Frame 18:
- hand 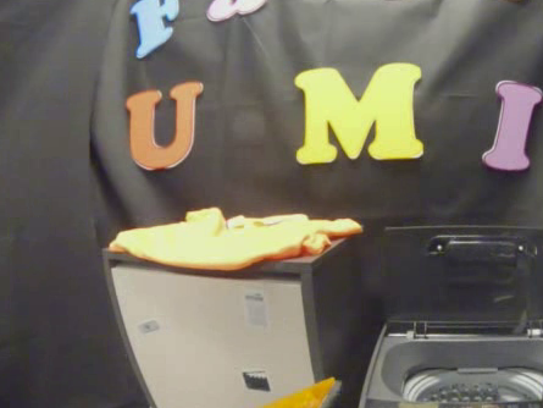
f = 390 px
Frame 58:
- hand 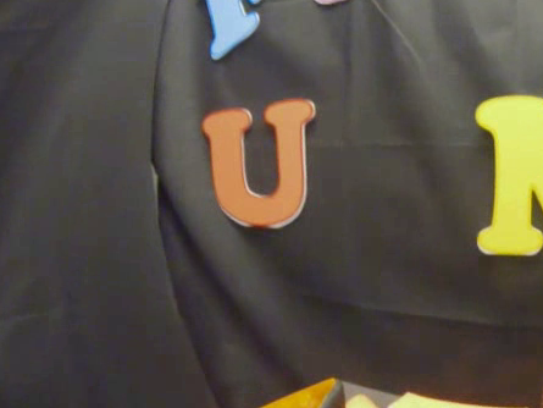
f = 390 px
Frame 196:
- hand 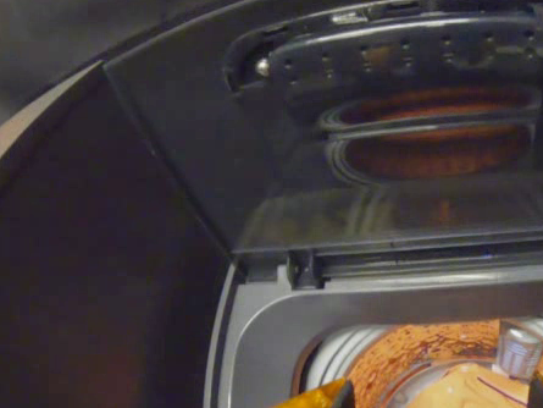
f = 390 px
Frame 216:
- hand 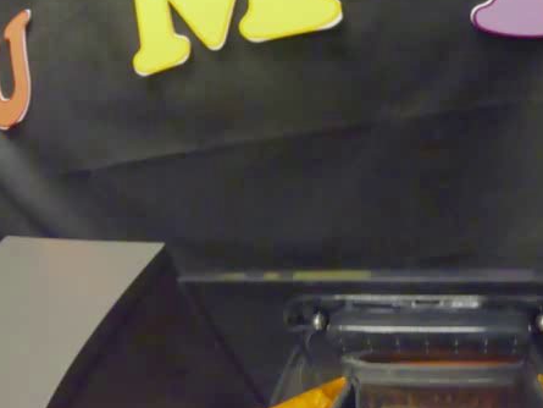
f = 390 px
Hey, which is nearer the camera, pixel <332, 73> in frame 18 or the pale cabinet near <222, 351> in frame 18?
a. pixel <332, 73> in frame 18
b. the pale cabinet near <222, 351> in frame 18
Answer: b
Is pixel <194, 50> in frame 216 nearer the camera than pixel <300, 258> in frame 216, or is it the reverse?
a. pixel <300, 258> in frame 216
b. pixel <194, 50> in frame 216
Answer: b
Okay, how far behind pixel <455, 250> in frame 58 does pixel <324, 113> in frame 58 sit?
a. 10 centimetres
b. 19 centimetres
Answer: a
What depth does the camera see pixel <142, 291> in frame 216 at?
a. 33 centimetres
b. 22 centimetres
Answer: a
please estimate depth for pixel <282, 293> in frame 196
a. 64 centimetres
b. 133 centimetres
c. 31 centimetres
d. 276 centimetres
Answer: c
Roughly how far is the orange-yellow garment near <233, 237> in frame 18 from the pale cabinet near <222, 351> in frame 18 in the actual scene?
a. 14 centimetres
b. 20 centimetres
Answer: b
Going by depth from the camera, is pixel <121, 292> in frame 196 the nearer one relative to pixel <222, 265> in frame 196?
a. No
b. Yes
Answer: b
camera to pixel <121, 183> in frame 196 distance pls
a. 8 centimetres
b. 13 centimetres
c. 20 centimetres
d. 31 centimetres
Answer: d
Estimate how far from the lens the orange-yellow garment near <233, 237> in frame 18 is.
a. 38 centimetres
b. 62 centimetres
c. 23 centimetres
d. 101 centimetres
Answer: b
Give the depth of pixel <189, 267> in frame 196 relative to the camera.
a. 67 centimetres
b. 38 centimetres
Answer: b
